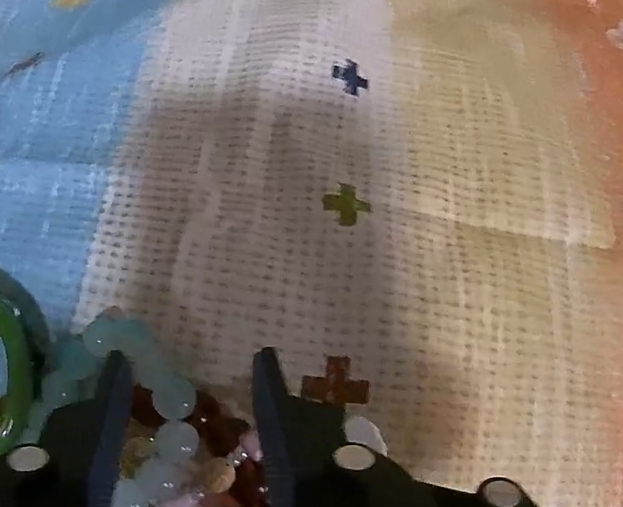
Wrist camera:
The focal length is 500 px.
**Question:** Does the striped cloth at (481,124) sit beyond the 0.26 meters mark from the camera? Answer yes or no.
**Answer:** no

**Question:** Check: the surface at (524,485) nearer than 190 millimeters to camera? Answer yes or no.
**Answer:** yes

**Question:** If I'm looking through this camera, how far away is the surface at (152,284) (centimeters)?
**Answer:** 14.8 centimeters

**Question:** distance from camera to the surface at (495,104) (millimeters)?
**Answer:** 193 millimeters

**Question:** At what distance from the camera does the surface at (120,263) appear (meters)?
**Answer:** 0.149 meters

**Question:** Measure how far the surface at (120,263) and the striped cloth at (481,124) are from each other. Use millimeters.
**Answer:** 146 millimeters

